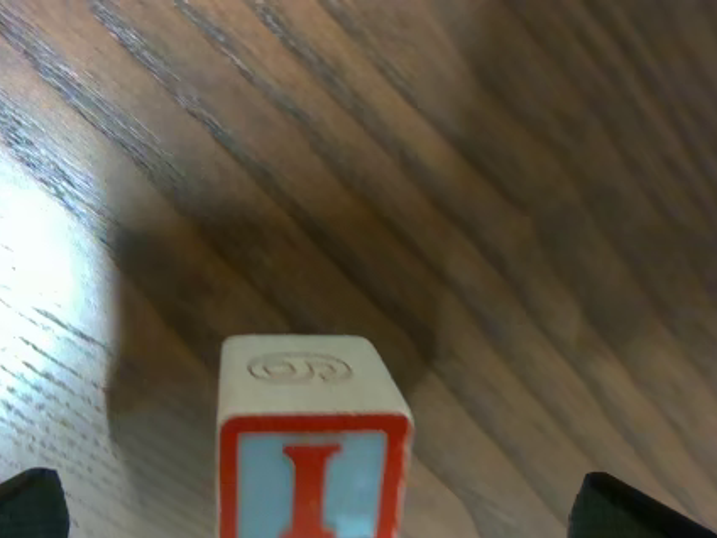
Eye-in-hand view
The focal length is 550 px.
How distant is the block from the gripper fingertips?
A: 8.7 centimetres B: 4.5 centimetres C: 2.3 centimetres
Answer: C: 2.3 centimetres
